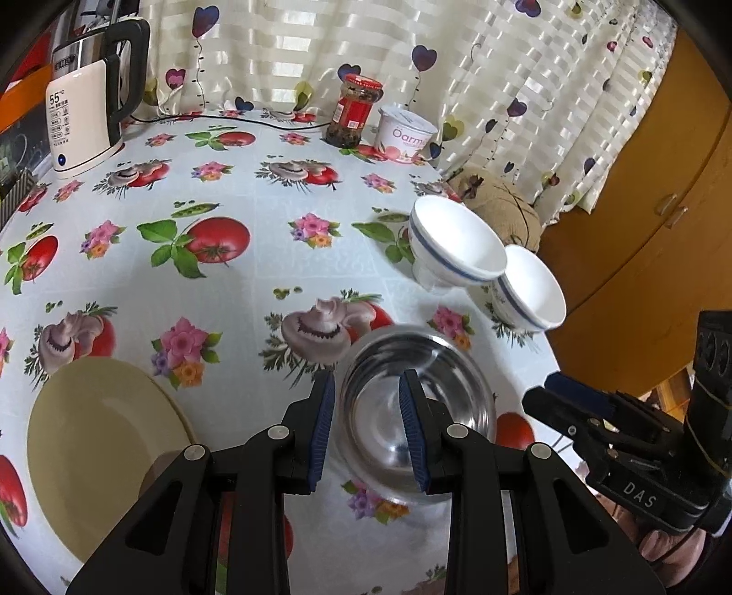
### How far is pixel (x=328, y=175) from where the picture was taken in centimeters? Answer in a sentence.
The range from the camera to pixel (x=328, y=175) is 36.8 cm.

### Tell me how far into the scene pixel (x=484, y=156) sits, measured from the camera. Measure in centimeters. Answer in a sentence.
The camera is separated from pixel (x=484, y=156) by 69.3 cm.

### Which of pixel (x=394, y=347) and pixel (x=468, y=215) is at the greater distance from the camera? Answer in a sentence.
Measured from the camera, the farther of pixel (x=394, y=347) and pixel (x=468, y=215) is pixel (x=468, y=215).

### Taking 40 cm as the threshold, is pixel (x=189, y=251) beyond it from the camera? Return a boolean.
False

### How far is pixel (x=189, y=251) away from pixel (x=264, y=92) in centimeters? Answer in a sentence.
Measured in 3D, the distance from pixel (x=189, y=251) to pixel (x=264, y=92) is 41.3 cm.

